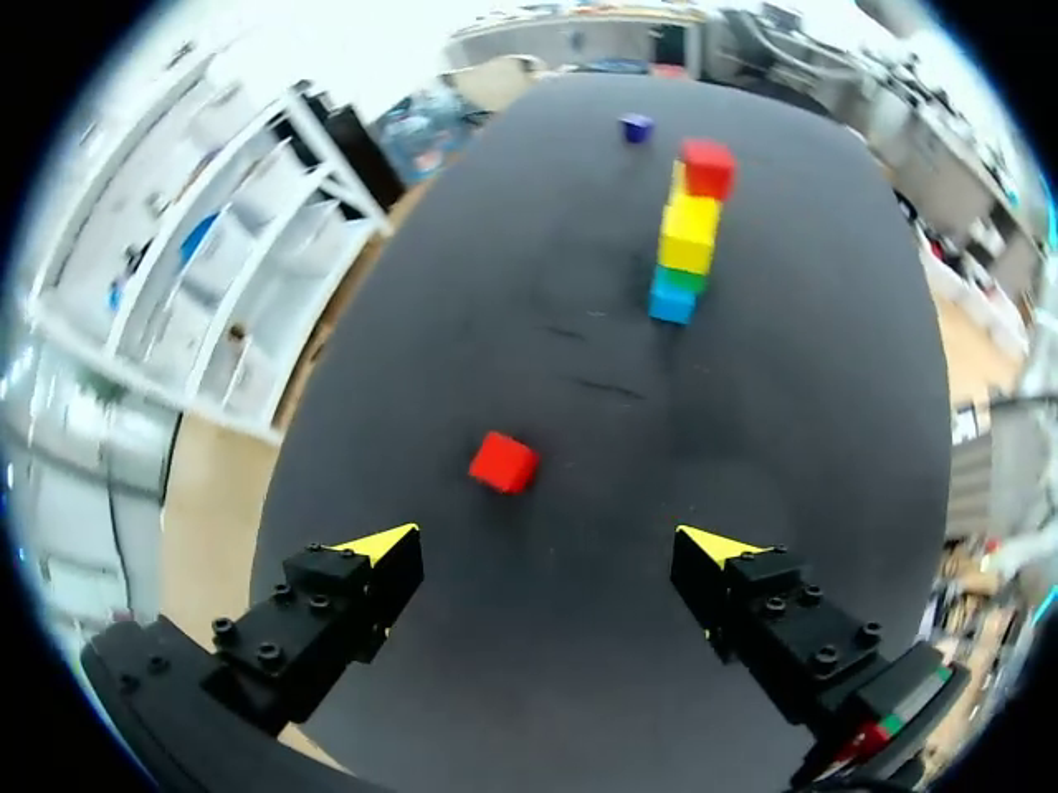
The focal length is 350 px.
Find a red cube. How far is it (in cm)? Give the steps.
Pixel: (505, 463)
Edges: (493, 488), (516, 442)
Size in pixels = sqrt((516 - 493)^2 + (488 - 442)^2) = 51 px
Physical size ≈ 3.3 cm
Distance = focal length * physical size / size in pixels = 350 * 3.3 / 51 = 22.6 cm
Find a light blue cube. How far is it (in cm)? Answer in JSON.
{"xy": [670, 304], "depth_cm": 23.7}
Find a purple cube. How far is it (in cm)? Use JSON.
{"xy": [637, 124], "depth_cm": 31.8}
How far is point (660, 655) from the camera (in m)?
0.18
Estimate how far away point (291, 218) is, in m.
1.10
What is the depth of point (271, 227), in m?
0.86
